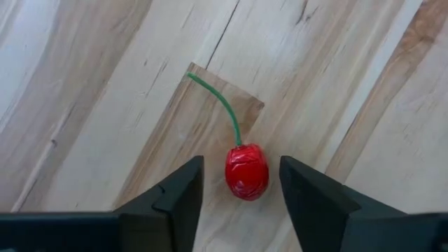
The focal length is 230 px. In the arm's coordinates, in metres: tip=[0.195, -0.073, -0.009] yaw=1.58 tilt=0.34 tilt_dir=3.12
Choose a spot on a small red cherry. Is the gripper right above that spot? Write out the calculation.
Small red cherry: at (246, 171)
Where the gripper would land: (246, 167)
Offset right in the picture ≈ 0.000 m
Offset up in the picture ≈ -0.001 m
Picture right, in the arm's axes = (cos(yaw), sin(yaw)) = (cos(1.58), sin(1.58)) = (-0.009, 1.000)
Picture up, in the arm's axes = (-sin(yaw), cos(yaw)) = (-1.000, -0.009)
Move = offset right × picture right + offset up × picture up = 0.000 × (-0.009, 1.000) + (-0.001) × (-1.000, -0.009) = (0.001, 0.000) m
New position = tip + move = (0.195, -0.073) + (0.001, 0.000) = (0.196, -0.073) m
Distance to move = √(0.001² + 0.000²) = 0.001 m
Lined up (within 0.02 m)? 0.001 < 0.02, so yes
